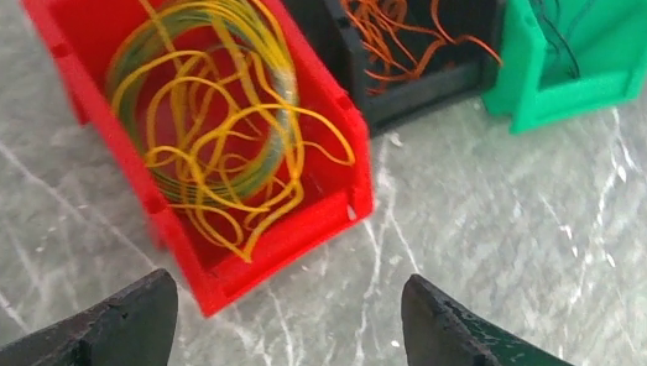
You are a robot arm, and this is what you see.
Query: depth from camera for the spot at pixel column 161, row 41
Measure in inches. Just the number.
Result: 12
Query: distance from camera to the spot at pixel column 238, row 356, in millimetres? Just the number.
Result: 308
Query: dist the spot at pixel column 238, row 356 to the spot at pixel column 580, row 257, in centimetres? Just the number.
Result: 26
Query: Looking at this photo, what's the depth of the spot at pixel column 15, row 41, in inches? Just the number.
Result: 13
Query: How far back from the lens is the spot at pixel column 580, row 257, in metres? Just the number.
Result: 0.40
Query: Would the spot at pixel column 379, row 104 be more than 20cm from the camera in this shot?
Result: Yes.
